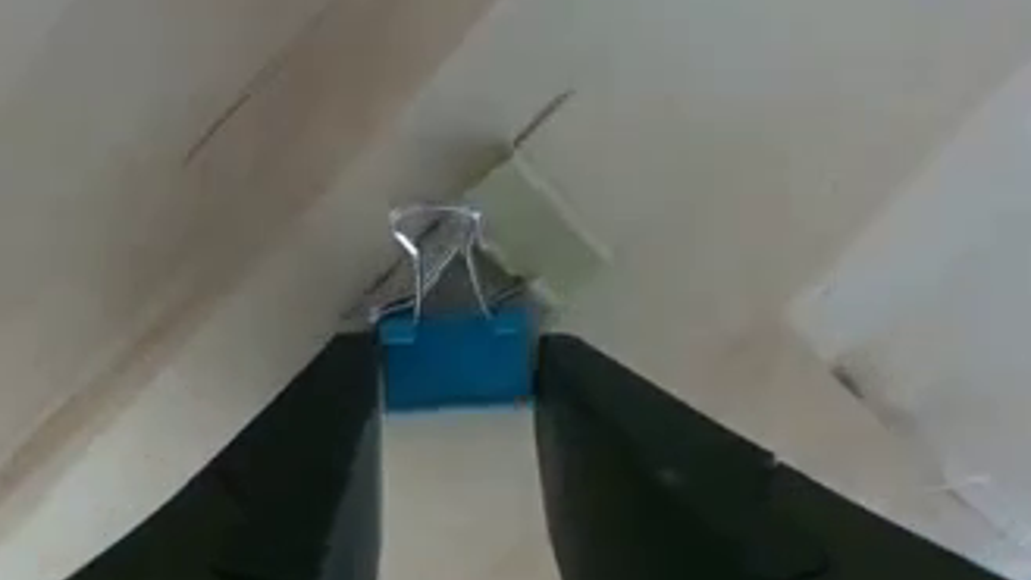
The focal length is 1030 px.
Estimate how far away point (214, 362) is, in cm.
10.6
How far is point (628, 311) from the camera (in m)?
0.109
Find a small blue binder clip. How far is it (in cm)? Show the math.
Pixel: (455, 333)
Opposite edges: (454, 208), (454, 406)
Apparent span = 406 − 208 = 198 px
Actual span ≈ 2.0 cm
Distance = focal length × actual span ÷ apparent span = 1030 × 2.0 ÷ 198 = 10.4 cm
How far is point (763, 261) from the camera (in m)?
0.109
